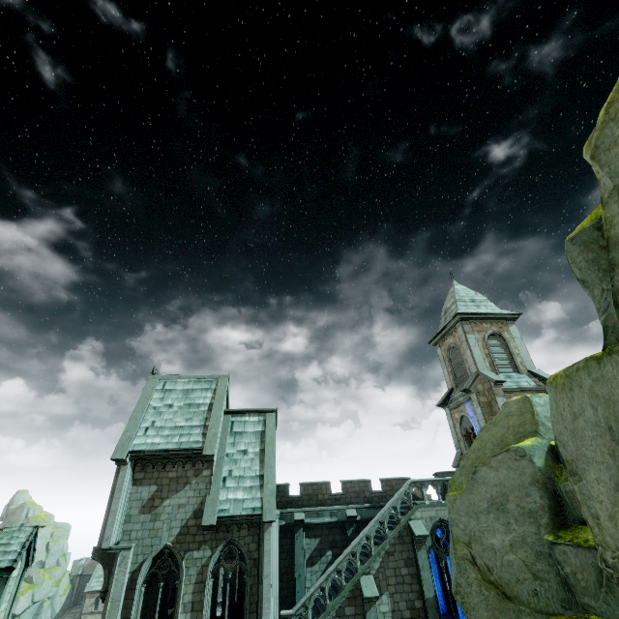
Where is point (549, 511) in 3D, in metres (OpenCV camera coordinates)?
(5.71, 4.79, 7.35)

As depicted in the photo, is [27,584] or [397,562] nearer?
[397,562]

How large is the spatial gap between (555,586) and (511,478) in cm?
217

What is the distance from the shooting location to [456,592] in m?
8.09

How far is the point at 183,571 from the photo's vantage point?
49.5ft

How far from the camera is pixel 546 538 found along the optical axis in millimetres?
6781

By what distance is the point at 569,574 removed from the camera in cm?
626

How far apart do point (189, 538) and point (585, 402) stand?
61.7 ft

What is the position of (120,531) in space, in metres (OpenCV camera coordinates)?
(-9.56, 11.23, 15.66)

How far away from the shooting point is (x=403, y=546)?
17094mm

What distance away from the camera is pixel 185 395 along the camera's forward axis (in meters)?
20.9

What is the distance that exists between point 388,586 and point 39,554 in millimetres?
75884

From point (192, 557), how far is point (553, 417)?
18.1 m

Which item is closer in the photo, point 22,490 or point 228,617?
point 228,617

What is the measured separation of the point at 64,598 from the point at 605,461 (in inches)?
3439

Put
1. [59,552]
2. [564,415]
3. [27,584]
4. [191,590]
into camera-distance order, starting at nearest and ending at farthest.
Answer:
[564,415], [191,590], [27,584], [59,552]

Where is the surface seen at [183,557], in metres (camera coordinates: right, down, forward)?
(-6.32, 12.42, 15.49)

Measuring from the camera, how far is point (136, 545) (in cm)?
1555

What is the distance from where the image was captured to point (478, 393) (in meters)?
22.9

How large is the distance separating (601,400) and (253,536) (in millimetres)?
17873

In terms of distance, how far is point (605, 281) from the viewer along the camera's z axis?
4.19 meters

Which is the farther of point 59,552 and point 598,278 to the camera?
point 59,552

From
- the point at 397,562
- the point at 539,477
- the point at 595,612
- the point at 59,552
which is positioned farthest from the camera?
the point at 59,552
